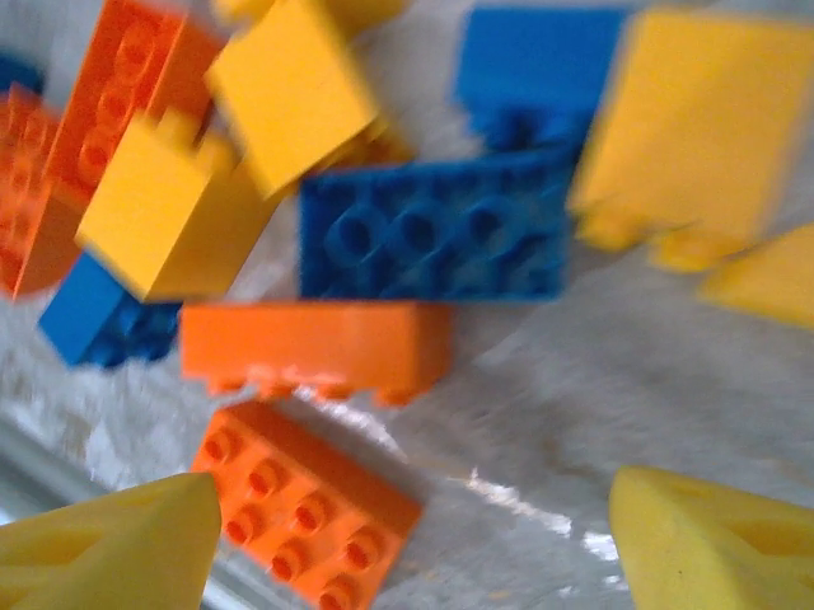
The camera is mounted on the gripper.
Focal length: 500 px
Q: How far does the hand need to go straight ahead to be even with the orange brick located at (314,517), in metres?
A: Around 0.024 m
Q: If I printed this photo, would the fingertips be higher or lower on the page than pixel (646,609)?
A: Higher
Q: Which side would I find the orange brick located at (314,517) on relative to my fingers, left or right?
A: Left
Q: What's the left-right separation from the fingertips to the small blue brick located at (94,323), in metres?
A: Left 0.089 m
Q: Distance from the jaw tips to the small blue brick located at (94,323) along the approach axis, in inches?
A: Around 2.1 in
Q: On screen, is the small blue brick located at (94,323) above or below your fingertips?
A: Above
